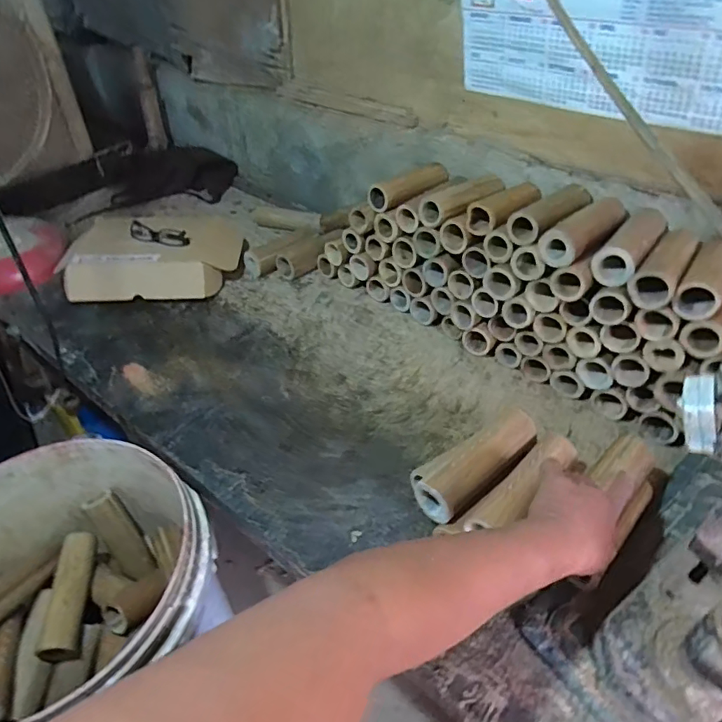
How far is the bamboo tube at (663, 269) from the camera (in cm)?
72.3
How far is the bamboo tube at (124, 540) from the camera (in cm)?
85.4
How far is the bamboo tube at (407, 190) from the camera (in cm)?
95.4
